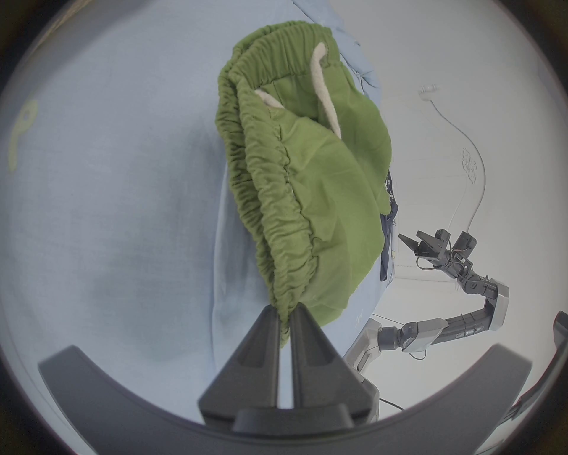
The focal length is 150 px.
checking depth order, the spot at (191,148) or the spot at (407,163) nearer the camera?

the spot at (191,148)

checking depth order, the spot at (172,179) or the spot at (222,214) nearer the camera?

the spot at (172,179)

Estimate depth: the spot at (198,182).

approximately 76 millimetres

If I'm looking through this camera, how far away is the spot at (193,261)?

approximately 74 millimetres

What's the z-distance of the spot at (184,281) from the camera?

approximately 70 millimetres

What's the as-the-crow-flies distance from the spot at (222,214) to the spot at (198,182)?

approximately 23 millimetres

